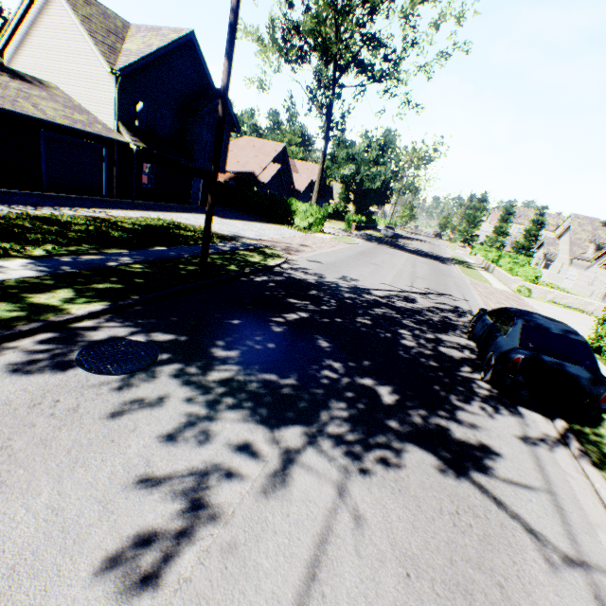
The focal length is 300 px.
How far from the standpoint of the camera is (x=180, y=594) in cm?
236

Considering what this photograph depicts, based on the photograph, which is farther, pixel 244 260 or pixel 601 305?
pixel 601 305

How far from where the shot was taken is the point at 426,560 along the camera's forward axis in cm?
303

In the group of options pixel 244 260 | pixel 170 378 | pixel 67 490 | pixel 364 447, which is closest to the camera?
pixel 67 490

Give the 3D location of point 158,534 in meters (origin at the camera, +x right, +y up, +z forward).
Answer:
(-1.29, -2.06, 2.70)

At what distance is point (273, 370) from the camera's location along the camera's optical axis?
5.51m

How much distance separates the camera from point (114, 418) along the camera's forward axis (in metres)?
3.75

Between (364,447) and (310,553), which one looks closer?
(310,553)

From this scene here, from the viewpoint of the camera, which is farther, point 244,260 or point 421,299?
point 421,299

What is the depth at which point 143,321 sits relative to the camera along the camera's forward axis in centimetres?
610

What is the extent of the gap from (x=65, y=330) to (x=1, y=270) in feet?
9.70

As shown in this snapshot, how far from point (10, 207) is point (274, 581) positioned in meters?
15.5

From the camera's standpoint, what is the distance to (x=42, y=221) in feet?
35.4

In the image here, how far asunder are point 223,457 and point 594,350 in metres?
14.3

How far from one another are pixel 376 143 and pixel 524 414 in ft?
156

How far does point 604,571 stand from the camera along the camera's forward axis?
338 cm

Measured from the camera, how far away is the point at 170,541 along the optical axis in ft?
8.78

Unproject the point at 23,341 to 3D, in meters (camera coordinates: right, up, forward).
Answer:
(-4.35, -0.60, 4.71)

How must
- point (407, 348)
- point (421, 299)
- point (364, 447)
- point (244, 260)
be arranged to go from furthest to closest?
point (421, 299), point (244, 260), point (407, 348), point (364, 447)

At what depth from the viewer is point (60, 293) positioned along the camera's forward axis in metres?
6.16

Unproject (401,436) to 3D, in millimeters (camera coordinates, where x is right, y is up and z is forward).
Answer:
(1509, -2048, 4664)

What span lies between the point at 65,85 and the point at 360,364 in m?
24.8

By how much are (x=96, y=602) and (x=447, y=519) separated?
346 cm
